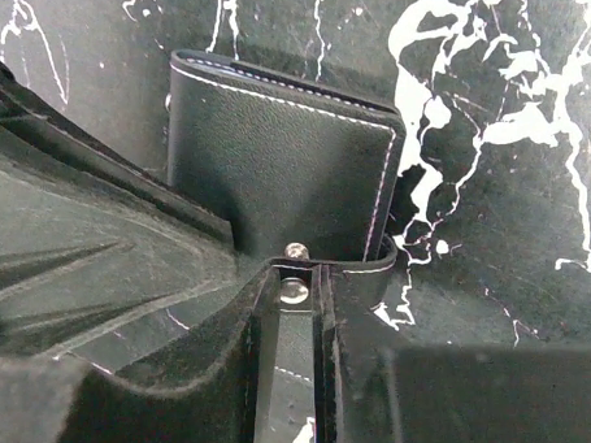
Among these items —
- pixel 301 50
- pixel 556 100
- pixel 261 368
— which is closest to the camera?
pixel 261 368

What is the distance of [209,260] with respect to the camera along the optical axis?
0.154 meters

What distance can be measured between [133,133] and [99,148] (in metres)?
0.045

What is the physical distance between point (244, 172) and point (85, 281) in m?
0.055

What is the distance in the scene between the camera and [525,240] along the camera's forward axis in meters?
0.149

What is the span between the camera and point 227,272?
160 mm

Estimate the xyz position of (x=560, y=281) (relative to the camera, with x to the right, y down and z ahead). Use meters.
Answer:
(0.080, 0.018, 0.150)

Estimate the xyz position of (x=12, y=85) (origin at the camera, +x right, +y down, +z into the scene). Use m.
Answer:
(-0.078, -0.037, 0.143)

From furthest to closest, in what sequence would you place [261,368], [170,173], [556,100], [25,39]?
[25,39]
[170,173]
[556,100]
[261,368]

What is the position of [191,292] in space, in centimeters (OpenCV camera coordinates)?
(-3.1, 2.2, 15.8)

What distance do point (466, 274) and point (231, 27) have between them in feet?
0.354

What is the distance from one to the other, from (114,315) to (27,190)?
4.4 centimetres

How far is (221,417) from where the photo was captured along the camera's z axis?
0.189 ft

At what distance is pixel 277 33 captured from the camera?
0.154 meters

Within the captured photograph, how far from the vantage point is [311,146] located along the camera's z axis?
14.5 centimetres

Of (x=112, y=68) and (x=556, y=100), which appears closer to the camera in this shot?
(x=556, y=100)

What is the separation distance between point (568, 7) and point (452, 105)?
1.45 inches

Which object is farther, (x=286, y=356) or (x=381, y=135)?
(x=286, y=356)

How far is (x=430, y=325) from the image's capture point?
176mm

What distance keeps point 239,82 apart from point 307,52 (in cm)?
2.3

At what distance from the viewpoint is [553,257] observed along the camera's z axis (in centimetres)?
14.8

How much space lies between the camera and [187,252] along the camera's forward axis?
150mm
